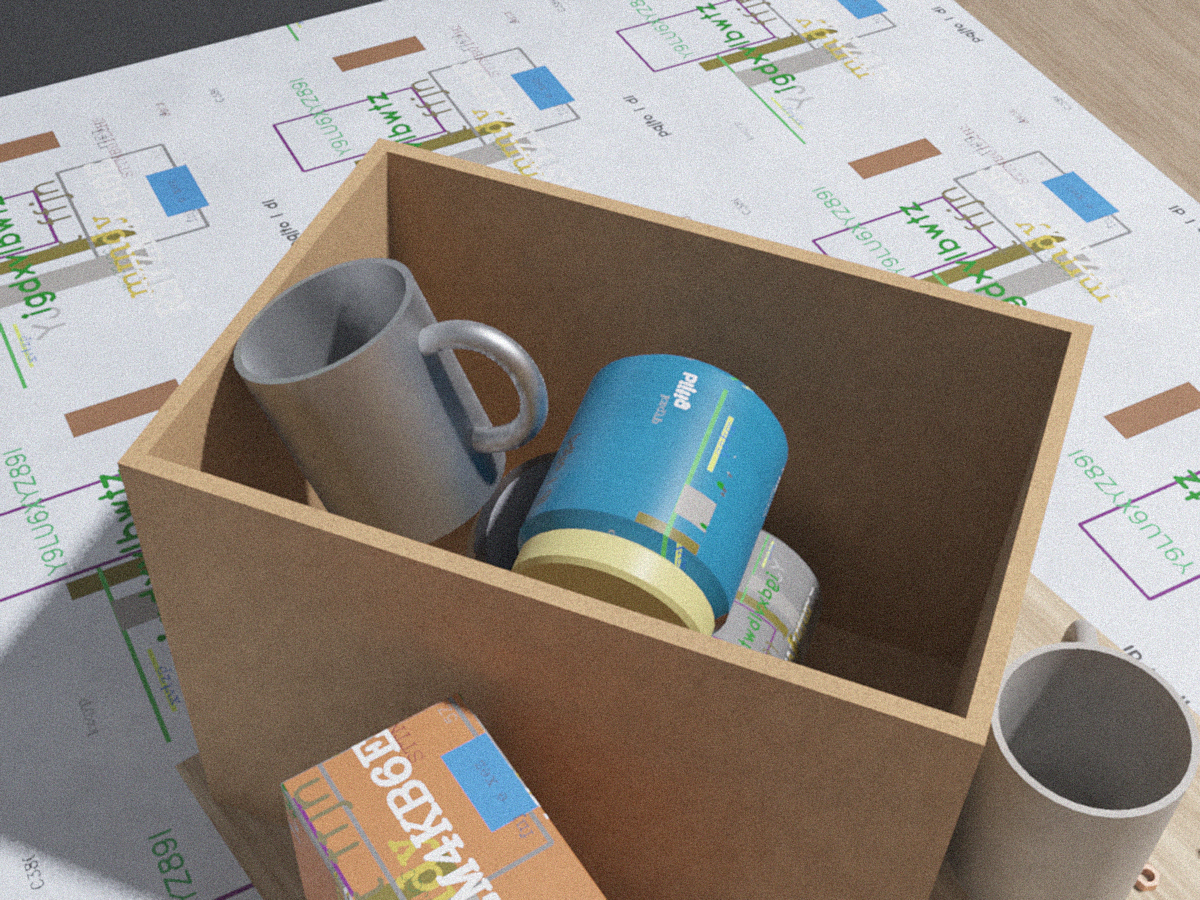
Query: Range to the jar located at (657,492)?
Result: About 57.2 cm
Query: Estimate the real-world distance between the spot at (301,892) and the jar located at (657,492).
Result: About 25.3 cm
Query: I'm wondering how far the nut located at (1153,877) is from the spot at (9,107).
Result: About 82.6 cm
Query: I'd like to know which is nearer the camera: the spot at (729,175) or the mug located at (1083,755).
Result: The mug located at (1083,755)
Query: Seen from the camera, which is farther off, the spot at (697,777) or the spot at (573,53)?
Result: The spot at (573,53)
